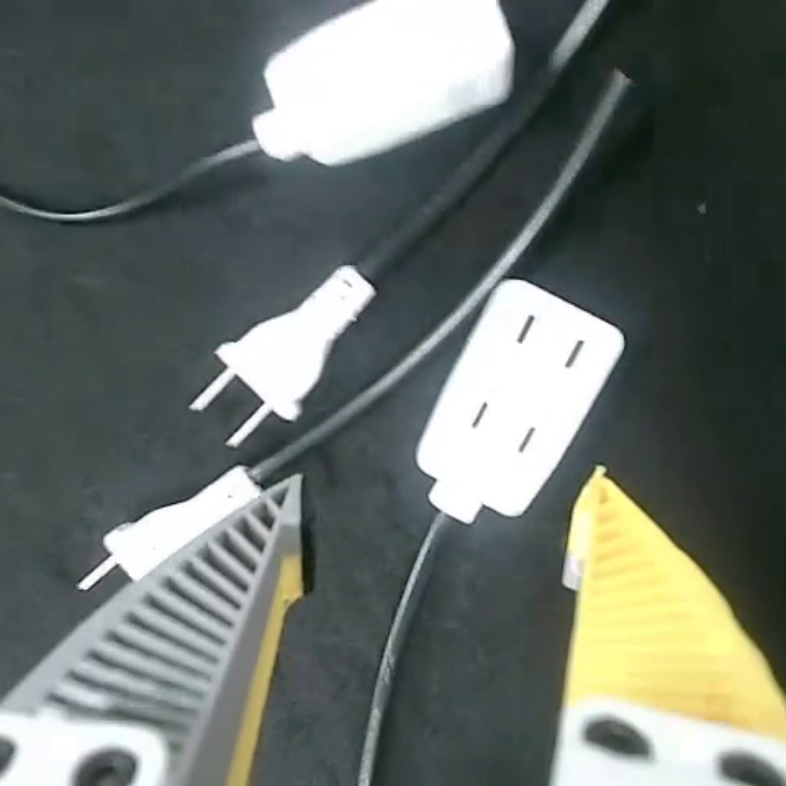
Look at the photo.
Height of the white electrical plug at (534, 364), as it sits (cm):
2
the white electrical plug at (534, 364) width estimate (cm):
3
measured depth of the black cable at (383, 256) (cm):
18
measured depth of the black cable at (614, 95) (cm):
17
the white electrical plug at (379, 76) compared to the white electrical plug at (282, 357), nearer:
white electrical plug at (379, 76)
